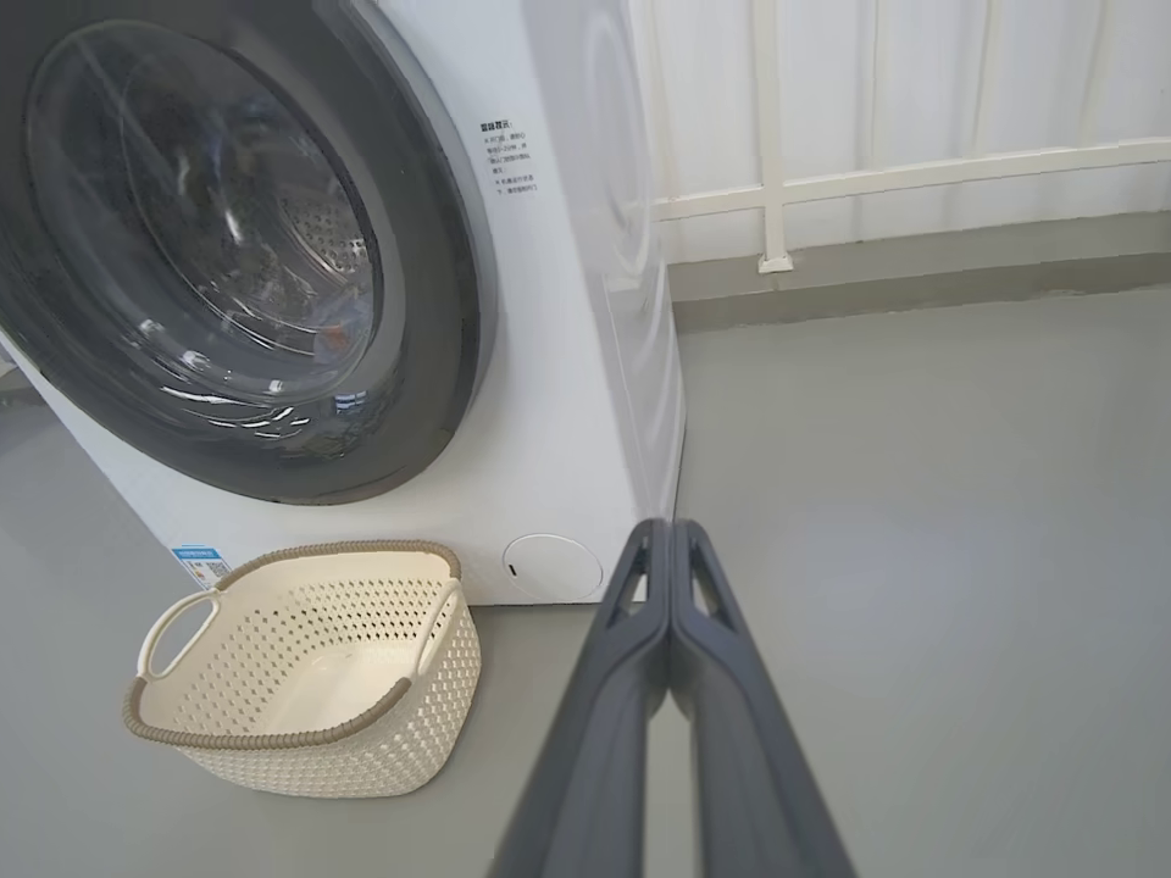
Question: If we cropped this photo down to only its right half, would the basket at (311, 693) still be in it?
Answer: No.

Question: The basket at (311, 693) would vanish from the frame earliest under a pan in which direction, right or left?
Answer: Right.

